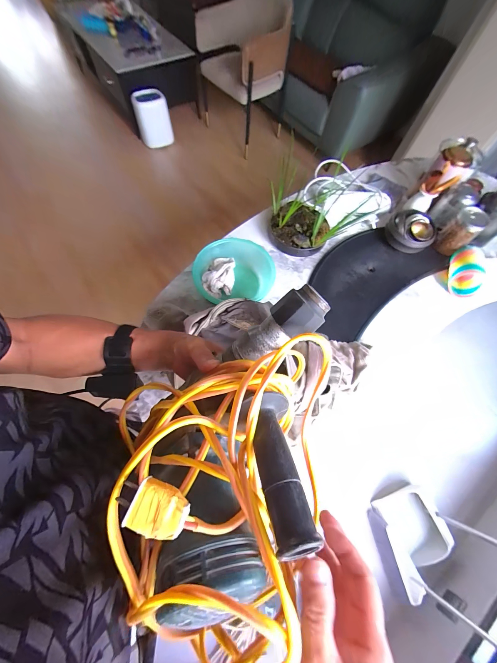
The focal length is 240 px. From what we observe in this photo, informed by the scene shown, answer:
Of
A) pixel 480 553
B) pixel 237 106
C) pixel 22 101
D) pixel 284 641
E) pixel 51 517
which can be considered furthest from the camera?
pixel 22 101

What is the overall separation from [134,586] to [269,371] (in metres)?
0.213

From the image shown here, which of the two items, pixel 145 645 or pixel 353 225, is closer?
pixel 145 645

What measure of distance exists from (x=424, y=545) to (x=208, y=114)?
2.746 m

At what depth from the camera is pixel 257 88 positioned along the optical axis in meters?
1.723

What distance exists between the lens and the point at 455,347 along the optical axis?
4.665 ft

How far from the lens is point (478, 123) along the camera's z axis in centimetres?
128.7

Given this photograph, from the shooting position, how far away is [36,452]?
198 mm

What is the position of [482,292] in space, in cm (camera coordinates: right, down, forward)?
(69.7, -11.6, 72.5)

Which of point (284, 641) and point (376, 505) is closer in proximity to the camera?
point (284, 641)

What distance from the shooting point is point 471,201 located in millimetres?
743

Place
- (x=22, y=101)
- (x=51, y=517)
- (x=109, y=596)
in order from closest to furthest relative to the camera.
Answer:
1. (x=51, y=517)
2. (x=109, y=596)
3. (x=22, y=101)

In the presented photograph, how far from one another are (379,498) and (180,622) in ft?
4.191

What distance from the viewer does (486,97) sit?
1.213 m

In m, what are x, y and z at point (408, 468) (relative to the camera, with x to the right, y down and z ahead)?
(0.740, 0.634, 1.126)

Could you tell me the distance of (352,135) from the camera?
1.938 m

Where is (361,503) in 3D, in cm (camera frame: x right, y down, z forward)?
(50.9, 77.8, 110.2)

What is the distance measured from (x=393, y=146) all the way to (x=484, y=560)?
273.3cm

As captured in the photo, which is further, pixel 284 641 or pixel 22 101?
pixel 22 101

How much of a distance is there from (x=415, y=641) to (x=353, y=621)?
124.6cm

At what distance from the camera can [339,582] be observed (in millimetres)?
247

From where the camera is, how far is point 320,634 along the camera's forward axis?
179 millimetres

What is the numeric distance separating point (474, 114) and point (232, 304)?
181.0 cm
